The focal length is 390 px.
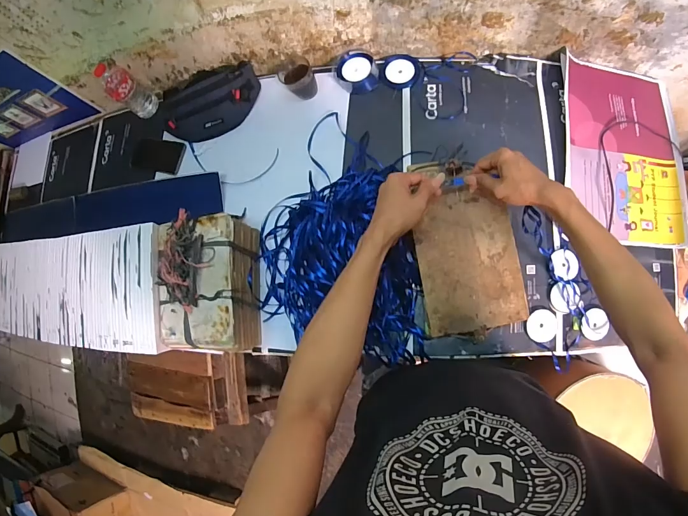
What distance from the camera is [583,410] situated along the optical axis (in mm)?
791

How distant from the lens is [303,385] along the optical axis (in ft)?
1.304

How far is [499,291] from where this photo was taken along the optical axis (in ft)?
1.868

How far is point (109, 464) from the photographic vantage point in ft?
6.202

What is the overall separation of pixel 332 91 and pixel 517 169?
0.478 meters

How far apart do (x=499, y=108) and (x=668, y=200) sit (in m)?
0.426

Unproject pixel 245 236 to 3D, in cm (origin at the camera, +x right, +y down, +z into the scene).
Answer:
(-18.7, -4.1, 72.0)

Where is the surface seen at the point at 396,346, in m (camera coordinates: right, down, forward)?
(0.094, 0.163, 0.702)

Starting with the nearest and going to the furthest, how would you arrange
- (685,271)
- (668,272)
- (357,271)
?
1. (357,271)
2. (668,272)
3. (685,271)

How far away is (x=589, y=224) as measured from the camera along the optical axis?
38.9cm

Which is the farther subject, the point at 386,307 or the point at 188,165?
the point at 188,165

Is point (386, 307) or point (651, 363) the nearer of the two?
point (651, 363)

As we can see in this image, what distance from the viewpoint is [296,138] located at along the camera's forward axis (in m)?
0.796

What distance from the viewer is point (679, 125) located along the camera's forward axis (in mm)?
829

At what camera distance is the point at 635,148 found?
0.635 meters

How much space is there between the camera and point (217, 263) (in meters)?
0.652

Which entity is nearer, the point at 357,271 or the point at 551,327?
the point at 357,271

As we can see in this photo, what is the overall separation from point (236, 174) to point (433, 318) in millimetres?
526

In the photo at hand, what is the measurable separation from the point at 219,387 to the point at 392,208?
77.1 cm

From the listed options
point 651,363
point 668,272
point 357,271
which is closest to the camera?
point 651,363

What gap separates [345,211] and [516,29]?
49.9 cm

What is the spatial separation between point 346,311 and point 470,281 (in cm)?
23.5

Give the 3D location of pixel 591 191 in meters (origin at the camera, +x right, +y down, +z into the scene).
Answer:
(0.483, -0.137, 0.652)
